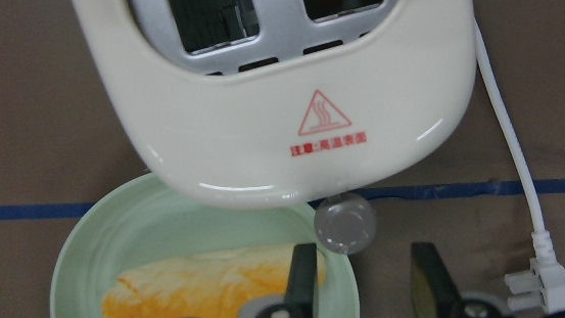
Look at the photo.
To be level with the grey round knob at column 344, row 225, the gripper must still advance 1 inch.
